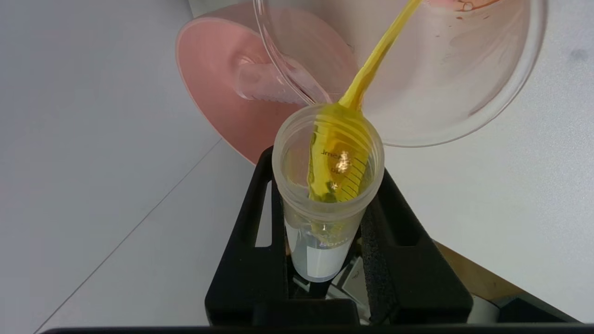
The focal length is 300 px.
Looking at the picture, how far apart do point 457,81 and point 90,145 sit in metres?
0.302

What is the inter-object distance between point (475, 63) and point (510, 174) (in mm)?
96

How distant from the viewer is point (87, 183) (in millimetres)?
284

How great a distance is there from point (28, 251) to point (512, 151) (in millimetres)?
405

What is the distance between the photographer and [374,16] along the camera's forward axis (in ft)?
0.643

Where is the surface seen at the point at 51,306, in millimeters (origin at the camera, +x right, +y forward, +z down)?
(-262, 321, 153)

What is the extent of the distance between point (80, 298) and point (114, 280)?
0.042 meters

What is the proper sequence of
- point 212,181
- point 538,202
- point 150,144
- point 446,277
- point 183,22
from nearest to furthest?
point 446,277 < point 538,202 < point 183,22 < point 150,144 < point 212,181

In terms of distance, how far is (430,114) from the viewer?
0.749 feet

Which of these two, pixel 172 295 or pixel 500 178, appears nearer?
pixel 500 178

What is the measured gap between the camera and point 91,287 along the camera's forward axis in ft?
1.176

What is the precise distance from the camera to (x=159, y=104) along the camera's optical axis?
1.018 feet

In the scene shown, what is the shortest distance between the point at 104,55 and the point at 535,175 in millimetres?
339

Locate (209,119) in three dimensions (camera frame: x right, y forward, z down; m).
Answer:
(-0.075, 0.267, -0.040)

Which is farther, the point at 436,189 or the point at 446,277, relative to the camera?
the point at 436,189

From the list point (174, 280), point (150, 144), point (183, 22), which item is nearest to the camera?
point (183, 22)

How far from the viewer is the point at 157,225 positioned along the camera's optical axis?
0.406 metres

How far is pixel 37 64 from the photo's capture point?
204 mm

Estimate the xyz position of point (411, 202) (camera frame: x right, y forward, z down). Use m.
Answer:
(0.127, 0.321, 0.040)

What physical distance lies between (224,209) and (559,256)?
46.6 centimetres

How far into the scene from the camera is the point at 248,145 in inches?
11.03

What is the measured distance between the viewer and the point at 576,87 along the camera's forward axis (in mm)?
157

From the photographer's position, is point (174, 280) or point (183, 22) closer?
point (183, 22)
